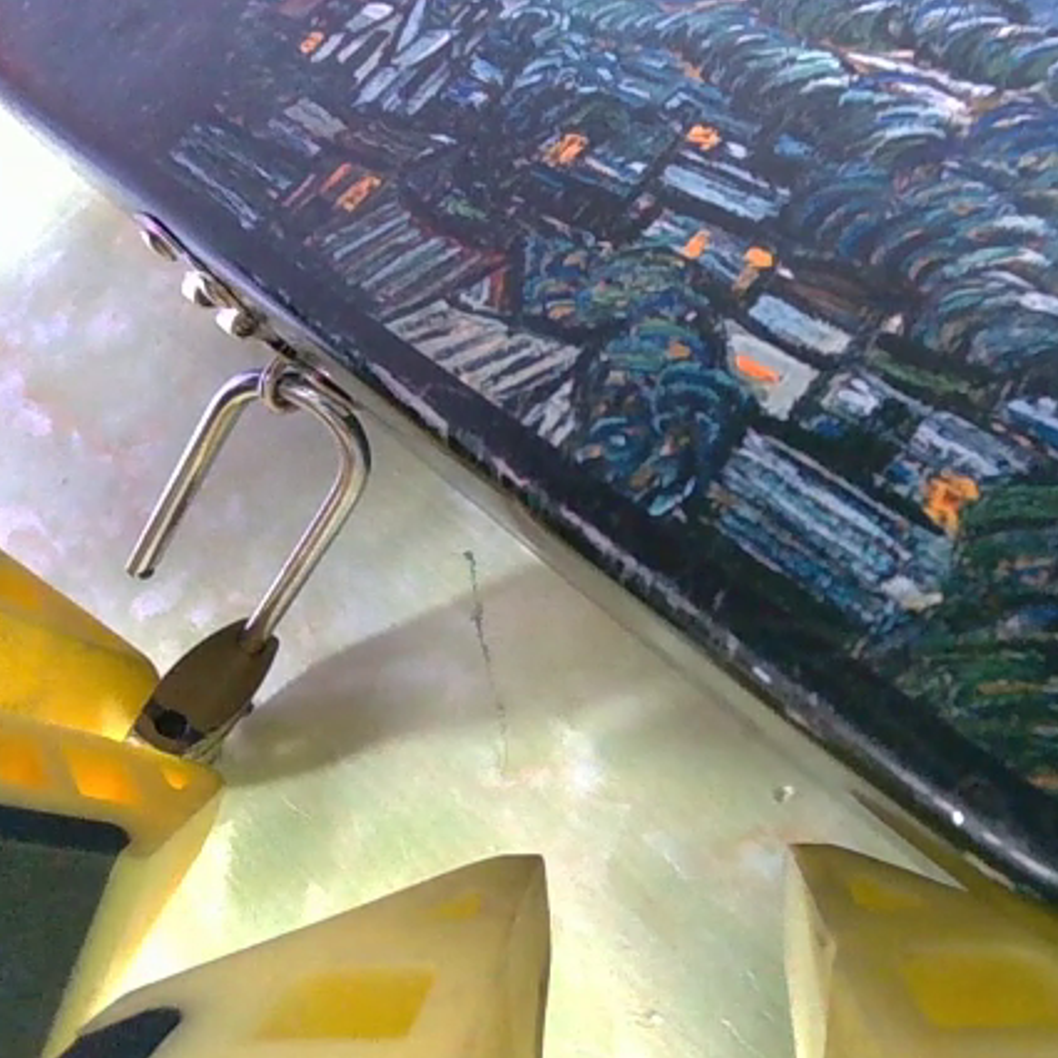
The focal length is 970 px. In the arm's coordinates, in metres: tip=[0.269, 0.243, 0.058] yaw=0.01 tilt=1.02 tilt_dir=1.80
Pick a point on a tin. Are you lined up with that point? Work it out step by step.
Tin: at (840, 292)
Spot straight below the gripper: (781, 954)
Gap right in the image: about 0.028 m
Gap up in the image: about 0.033 m
Image right, in the arm's axes = (cos(yaw), sin(yaw)) = (cos(0.01), sin(0.01)) = (1.000, 0.010)
Image up, in the arm's axes = (-sin(yaw), cos(yaw)) = (-0.010, 1.000)
Move = gap right * image right + gap up * image up = 0.028 * (1.000, 0.010) + 0.033 * (-0.010, 1.000) = (0.028, 0.033) m
Goal = tip + move = (0.269, 0.243) + (0.028, 0.033) = (0.297, 0.276) m
Length of the move = sqrt(0.028^2 + 0.033^2) = 0.043 m
Lined up (within 0.02 m)? 0.043 >= 0.02, so no
